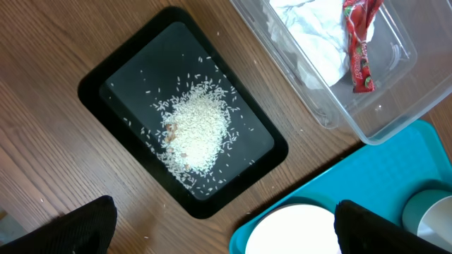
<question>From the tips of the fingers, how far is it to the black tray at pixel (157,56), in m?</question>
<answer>0.299</answer>
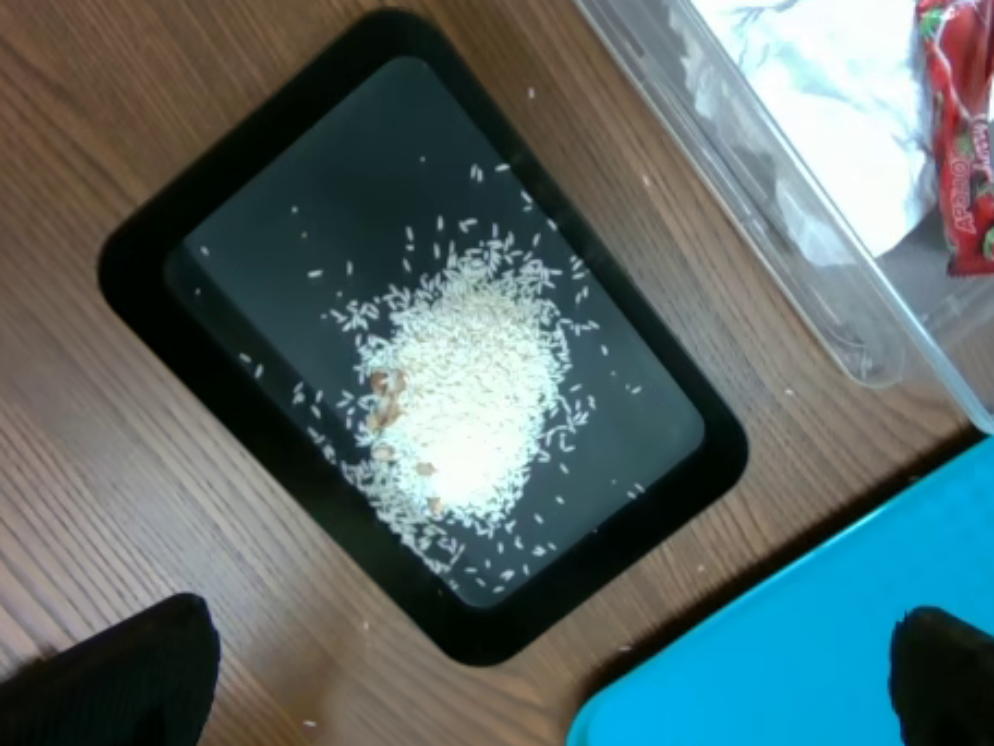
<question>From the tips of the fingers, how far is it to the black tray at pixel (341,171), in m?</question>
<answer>0.301</answer>
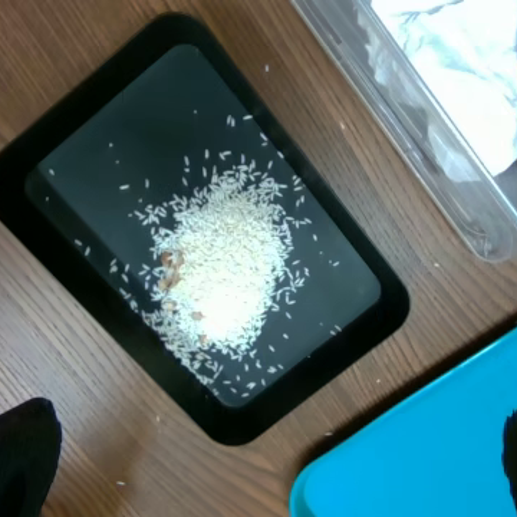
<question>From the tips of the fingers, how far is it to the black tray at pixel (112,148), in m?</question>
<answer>0.303</answer>
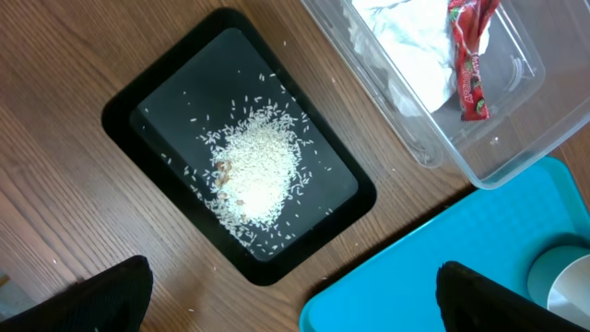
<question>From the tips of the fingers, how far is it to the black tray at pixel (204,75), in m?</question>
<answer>0.302</answer>
